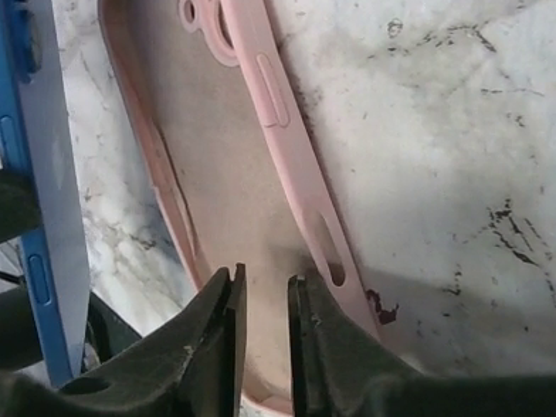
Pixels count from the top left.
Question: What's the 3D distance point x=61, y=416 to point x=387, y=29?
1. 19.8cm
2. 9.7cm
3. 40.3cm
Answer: 2.

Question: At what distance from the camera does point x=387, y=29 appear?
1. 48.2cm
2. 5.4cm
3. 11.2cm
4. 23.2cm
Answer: 3.

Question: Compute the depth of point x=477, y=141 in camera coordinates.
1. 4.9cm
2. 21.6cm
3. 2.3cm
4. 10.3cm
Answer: 4.

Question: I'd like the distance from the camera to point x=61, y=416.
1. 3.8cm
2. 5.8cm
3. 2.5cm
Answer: 1.

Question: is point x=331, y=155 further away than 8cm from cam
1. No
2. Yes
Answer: 2.

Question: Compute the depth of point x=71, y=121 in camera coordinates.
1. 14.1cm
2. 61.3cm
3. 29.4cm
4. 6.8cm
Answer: 3.

